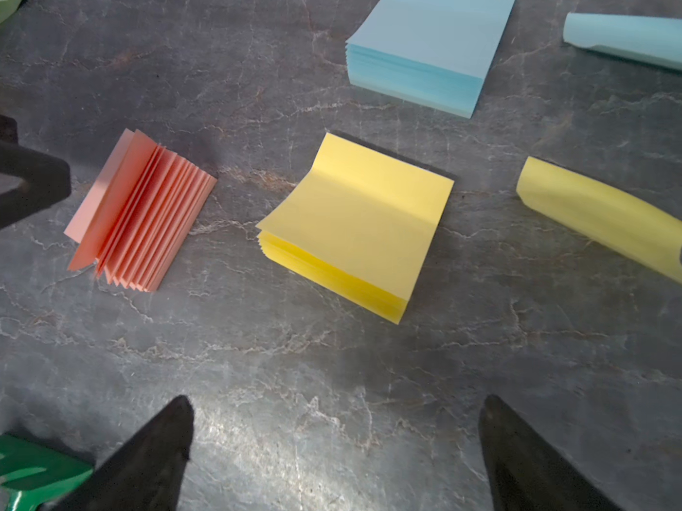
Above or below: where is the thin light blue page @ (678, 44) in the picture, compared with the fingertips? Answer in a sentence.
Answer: The thin light blue page @ (678, 44) appears above the fingertips in the picture.
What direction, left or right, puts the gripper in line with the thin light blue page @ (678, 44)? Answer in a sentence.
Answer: Relative to the end effector, the thin light blue page @ (678, 44) falls on the right.
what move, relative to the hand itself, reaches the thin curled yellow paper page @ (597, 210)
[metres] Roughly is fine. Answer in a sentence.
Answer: The move that takes the tool tip to the thin curled yellow paper page @ (597, 210), in its own frame, is 0.13 meters to the right, 0.02 meters up and 0.09 meters forward.
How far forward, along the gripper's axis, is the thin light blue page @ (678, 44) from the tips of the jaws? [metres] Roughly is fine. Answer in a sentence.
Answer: Only counting the approach direction, the thin light blue page @ (678, 44) is forward of the fingertip plane by 0.13 meters.
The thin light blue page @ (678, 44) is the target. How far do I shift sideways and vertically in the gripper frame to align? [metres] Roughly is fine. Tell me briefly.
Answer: Move 0.18 meters to the right and 0.09 meters up.
